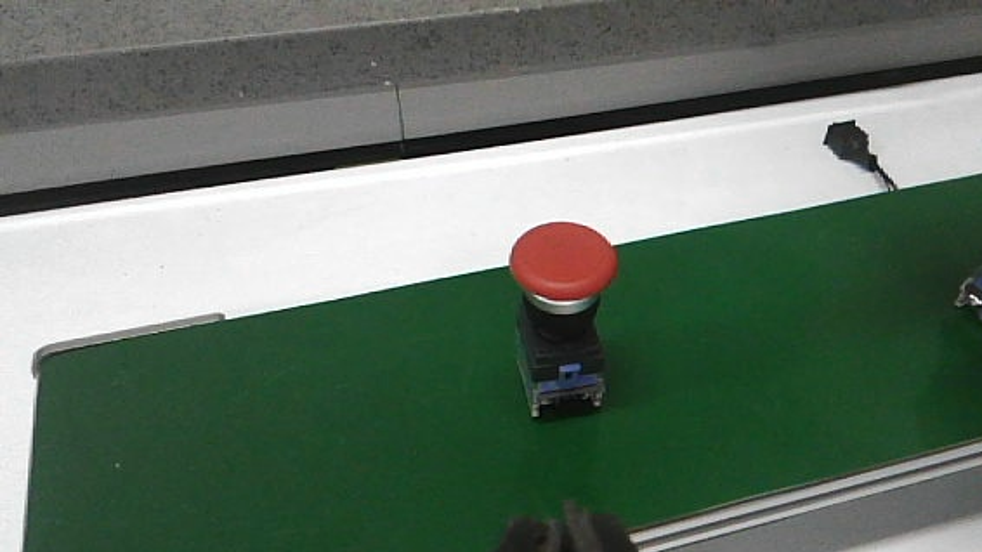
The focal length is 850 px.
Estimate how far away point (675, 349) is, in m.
0.368
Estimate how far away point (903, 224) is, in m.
0.422
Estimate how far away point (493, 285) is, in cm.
39.0
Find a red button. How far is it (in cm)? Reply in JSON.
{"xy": [561, 261], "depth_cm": 28.2}
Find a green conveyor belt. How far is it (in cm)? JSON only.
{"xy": [245, 476], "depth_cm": 32.5}
